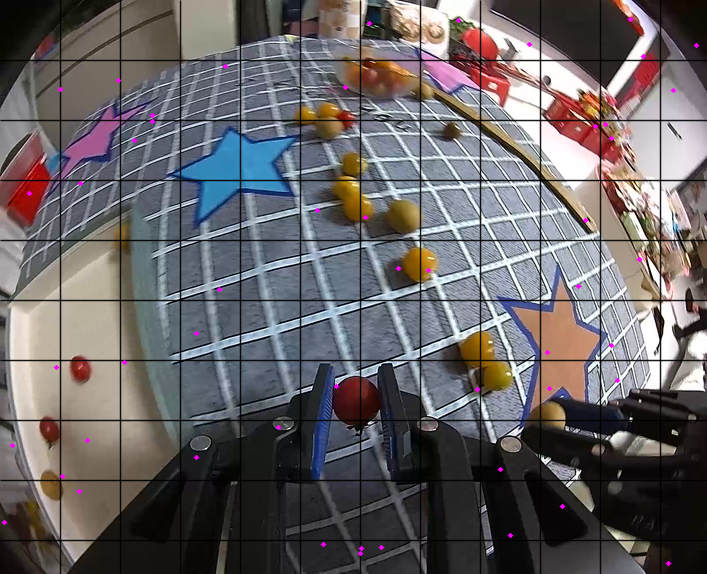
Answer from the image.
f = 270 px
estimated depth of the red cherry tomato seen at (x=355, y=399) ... 11.1 centimeters
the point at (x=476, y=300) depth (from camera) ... 19.5 centimeters
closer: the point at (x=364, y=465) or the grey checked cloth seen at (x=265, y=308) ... the point at (x=364, y=465)
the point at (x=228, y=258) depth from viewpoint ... 17.9 centimeters
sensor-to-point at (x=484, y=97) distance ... 32.9 centimeters
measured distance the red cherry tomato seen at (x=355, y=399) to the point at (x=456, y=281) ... 12.9 centimeters
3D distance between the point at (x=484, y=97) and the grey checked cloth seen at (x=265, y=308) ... 47.7 centimeters
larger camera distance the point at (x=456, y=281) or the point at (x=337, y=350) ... the point at (x=456, y=281)
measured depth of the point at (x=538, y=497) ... 4.6 centimeters
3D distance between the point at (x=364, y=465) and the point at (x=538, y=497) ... 11.9 centimeters
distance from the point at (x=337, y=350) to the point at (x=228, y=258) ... 10.2 centimeters
